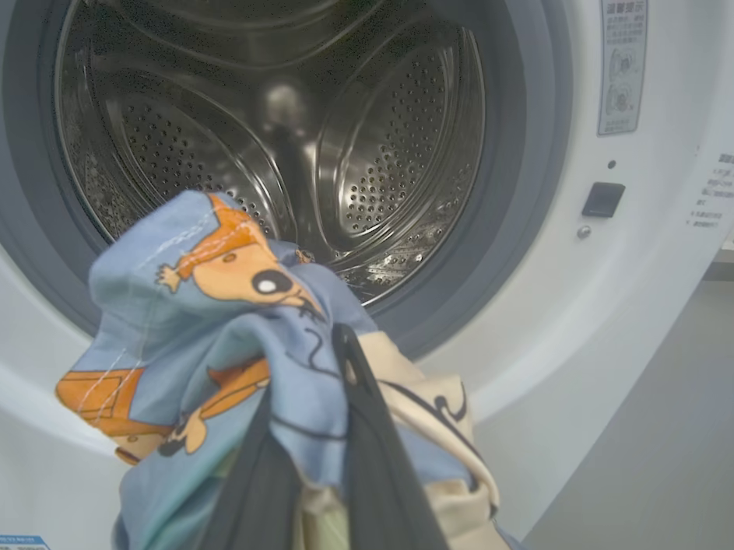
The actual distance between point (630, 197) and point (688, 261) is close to 0.064 m.
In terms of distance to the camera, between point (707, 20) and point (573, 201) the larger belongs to point (573, 201).
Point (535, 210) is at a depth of 0.246 m.
